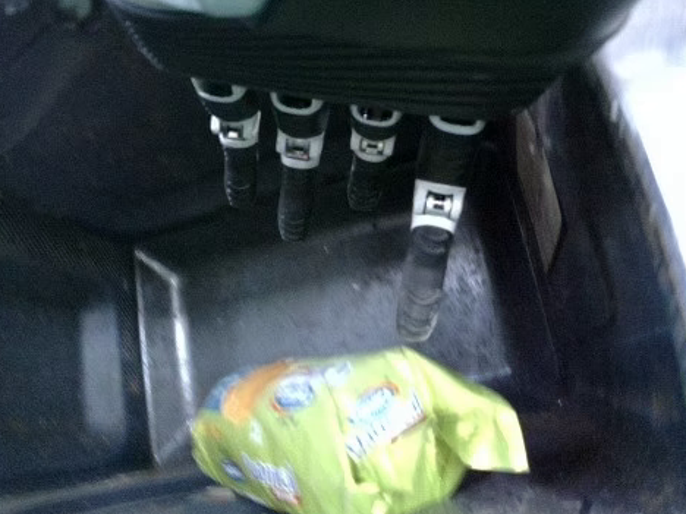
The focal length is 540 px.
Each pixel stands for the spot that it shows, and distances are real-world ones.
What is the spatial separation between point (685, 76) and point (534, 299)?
0.874ft

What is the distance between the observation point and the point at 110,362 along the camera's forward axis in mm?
350

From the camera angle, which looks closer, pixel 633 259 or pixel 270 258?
pixel 633 259

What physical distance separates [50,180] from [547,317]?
0.31 m

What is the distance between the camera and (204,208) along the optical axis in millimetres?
363

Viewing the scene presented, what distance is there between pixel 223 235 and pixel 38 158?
15.1 centimetres

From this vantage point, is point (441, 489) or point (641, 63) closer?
point (641, 63)

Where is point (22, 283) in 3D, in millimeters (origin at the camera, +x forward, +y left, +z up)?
(296, 198, -20)

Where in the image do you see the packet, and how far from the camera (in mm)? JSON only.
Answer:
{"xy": [353, 440], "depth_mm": 137}

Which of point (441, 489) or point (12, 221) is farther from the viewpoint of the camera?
point (12, 221)

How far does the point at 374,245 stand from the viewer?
385 mm

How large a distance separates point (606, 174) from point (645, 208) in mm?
19

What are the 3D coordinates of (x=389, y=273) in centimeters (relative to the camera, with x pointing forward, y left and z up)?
(38.0, -3.3, -1.2)

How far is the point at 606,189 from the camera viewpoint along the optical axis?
103 mm

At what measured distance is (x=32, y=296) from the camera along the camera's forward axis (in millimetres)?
302

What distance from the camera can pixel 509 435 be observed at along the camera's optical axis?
137 millimetres

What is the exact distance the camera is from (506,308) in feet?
1.14

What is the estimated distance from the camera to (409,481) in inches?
5.29
